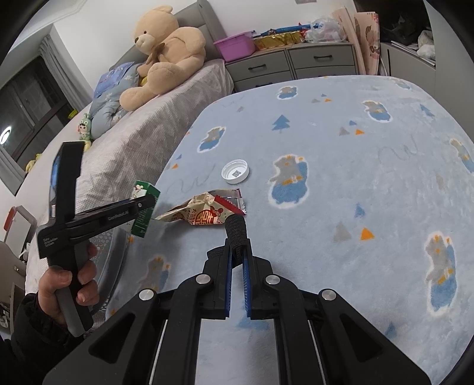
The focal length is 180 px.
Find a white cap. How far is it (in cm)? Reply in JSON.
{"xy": [234, 173], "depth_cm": 26.9}
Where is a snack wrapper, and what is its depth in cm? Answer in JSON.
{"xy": [211, 207], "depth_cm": 21.3}
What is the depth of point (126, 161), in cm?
53.9
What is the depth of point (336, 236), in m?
0.158
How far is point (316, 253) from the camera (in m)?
0.157
